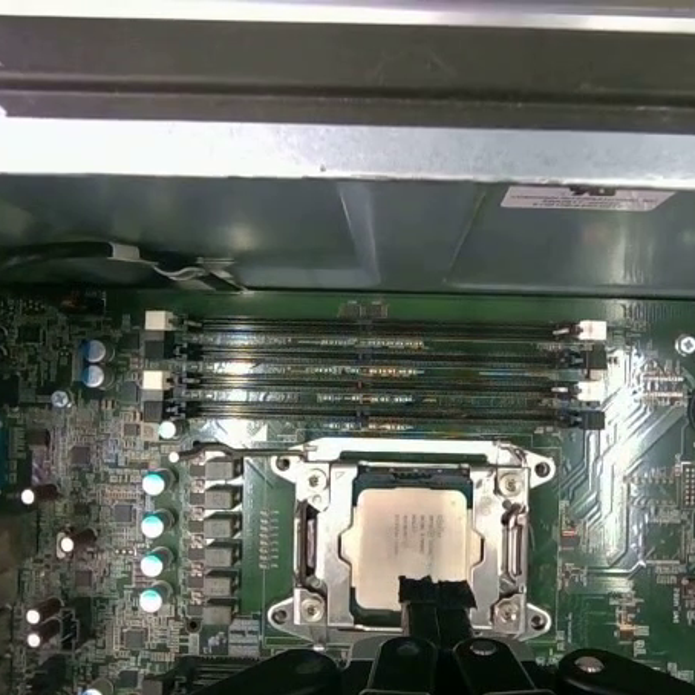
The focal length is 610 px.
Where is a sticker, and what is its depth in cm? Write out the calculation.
Location: (519, 198)
Endpoints: (502, 199), (666, 199)
Apparent size = 666 - 502 = 164 px
Actual size ≈ 3.1 cm
Depth = focal length * actual size / apparent size = 610 * 3.1 / 164 = 11.5 cm
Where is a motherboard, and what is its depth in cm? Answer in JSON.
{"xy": [213, 475], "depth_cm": 21.8}
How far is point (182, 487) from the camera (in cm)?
22.4
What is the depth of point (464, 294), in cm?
22.4
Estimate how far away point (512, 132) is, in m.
0.07
